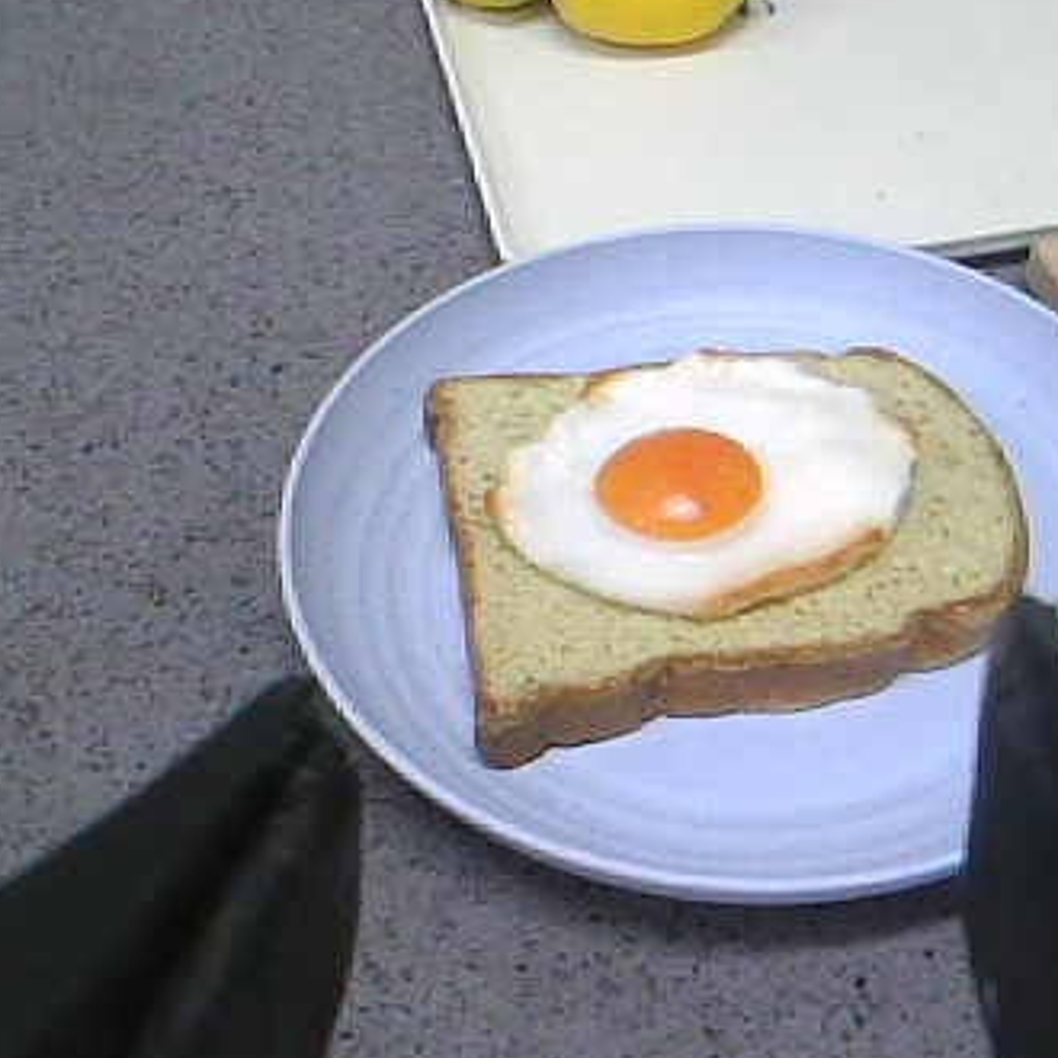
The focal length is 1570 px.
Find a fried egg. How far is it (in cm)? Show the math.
Position in the image: (716, 482)
Endpoints: (495, 485), (908, 485)
Size in pixels = 908 - 495 = 413 px
True size ≈ 10.2 cm
Distance from the camera = focal length * true size / size in pixels = 1570 * 10.2 / 413 = 38.8 cm
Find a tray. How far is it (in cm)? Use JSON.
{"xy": [989, 59], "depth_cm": 60.5}
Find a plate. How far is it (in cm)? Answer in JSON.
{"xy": [838, 803], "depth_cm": 35.1}
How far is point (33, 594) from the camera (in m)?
0.400
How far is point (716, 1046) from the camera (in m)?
0.313
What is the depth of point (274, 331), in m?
0.481
